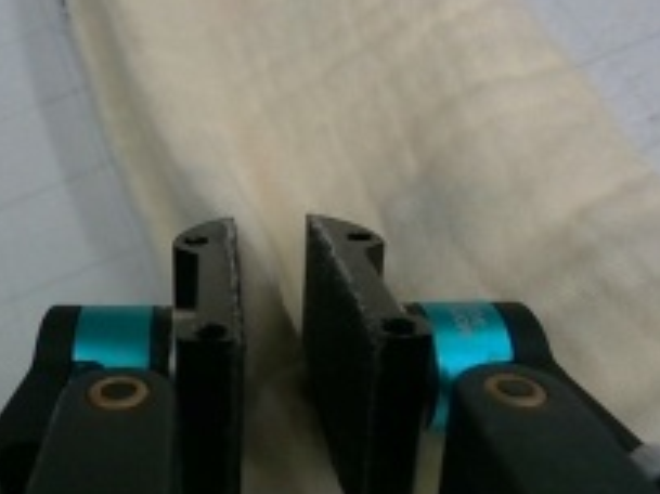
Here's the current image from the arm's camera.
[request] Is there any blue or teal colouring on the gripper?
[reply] Yes, there is a teal band on each side of the gripper.
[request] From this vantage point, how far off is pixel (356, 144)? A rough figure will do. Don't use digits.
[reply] Thirteen centimetres.
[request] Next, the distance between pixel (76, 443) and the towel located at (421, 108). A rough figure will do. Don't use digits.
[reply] Ten centimetres.
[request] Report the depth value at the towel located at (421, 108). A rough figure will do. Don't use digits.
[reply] Fourteen centimetres.
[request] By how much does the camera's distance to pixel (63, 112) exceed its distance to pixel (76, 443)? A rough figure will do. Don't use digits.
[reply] Eight centimetres.
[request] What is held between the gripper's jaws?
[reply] Nothing that can be seen.
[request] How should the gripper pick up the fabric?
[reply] Pinch a raised fold of the fabric between the jaws and lift it slowly so it doesn't slip.
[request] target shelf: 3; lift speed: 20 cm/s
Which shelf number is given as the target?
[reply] The target shelf is number 3.
